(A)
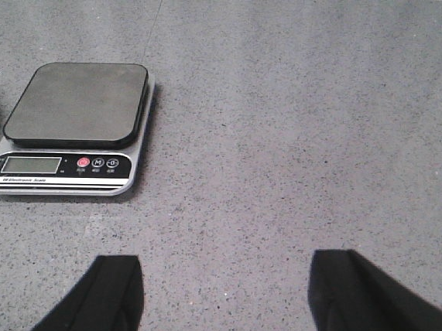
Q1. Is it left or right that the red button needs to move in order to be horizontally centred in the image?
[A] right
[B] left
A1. A

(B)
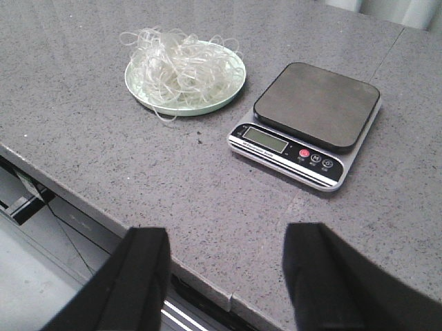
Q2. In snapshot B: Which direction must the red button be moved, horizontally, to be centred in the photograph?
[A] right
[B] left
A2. B

